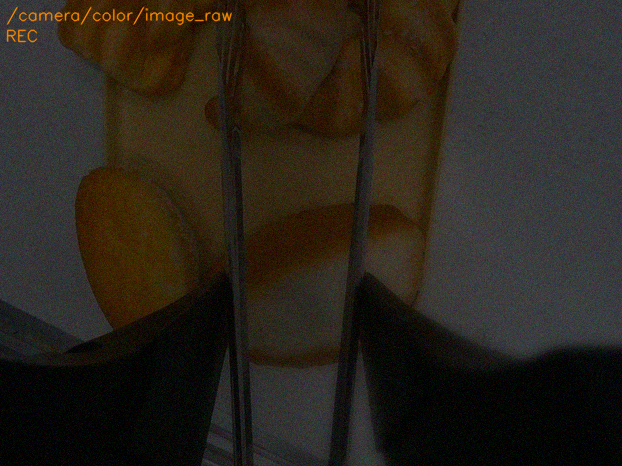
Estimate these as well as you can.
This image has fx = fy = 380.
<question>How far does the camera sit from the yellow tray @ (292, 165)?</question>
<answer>0.260 metres</answer>
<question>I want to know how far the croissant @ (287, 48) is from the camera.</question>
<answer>0.178 metres</answer>
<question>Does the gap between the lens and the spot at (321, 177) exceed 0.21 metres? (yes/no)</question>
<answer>yes</answer>
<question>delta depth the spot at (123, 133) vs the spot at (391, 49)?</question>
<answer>0.048 metres</answer>
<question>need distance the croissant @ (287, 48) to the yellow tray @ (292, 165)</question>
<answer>0.091 metres</answer>
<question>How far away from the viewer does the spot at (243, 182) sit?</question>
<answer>0.262 metres</answer>
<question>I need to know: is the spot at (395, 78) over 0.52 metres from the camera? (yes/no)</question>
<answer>no</answer>
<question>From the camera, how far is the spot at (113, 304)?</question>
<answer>0.216 metres</answer>
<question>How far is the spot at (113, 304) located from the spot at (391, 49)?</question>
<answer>0.212 metres</answer>
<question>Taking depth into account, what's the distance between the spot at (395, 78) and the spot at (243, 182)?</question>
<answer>0.118 metres</answer>
